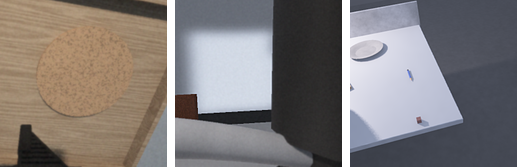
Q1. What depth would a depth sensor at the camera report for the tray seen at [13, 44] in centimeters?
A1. 14.5 cm

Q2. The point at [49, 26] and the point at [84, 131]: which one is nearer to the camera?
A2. the point at [49, 26]

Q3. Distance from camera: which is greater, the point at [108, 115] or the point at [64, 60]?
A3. the point at [108, 115]

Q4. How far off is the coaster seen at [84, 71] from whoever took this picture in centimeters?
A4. 17.2 cm

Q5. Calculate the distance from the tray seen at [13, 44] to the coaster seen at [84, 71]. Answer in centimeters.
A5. 6.7 cm

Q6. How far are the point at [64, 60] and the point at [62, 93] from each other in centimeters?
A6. 3.2 cm

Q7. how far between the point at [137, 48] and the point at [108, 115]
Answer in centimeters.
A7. 7.2 cm

